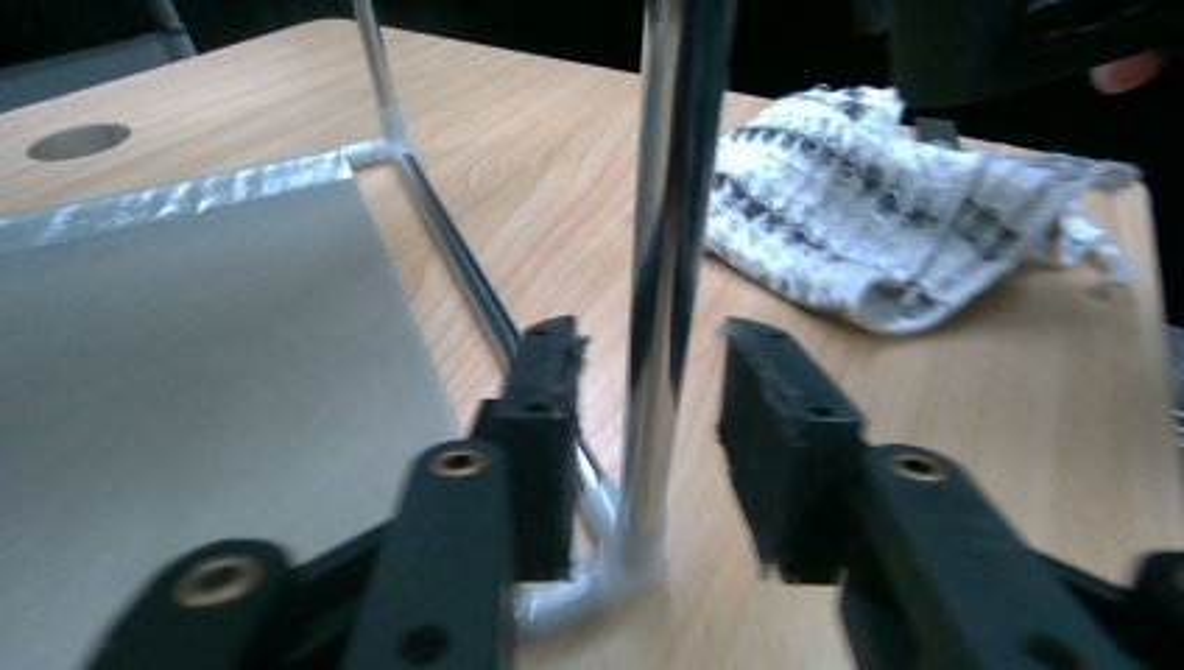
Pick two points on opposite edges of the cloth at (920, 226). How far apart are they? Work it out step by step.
Physical size ≈ 7.0 cm
Endpoints: (887, 331), (945, 148)
Size in pixels = √((945 - 887)² + (331 - 148)²) = 192 px
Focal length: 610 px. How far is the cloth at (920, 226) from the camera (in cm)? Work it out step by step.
Depth = focal length · physical size / size in pixels = 610 · 7.0 / 192 = 22.2 cm
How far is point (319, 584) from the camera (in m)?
0.063
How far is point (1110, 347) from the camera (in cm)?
20.9
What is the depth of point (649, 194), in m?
0.080
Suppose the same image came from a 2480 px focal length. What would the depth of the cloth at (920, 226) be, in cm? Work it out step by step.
Depth = focal length · physical size / size in pixels = 2480 · 7.0 / 192 = 90.4 cm
